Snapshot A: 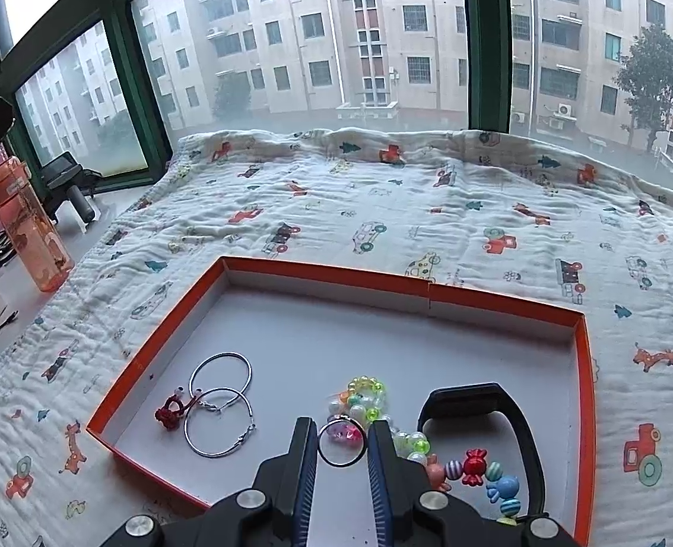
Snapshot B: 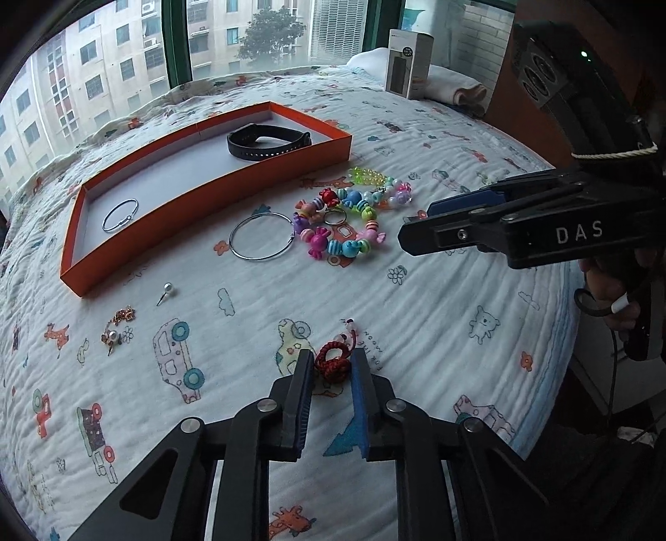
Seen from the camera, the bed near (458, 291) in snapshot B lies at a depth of 15.8 cm.
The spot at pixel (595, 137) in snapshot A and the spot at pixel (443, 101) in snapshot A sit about 22.8 cm from each other.
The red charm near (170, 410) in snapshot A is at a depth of 21.5 cm.
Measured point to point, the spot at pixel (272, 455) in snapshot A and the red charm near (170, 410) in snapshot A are 7.9 cm apart.
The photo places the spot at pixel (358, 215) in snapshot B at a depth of 19.7 cm.
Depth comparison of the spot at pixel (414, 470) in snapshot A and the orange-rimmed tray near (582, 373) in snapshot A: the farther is the orange-rimmed tray near (582, 373) in snapshot A.
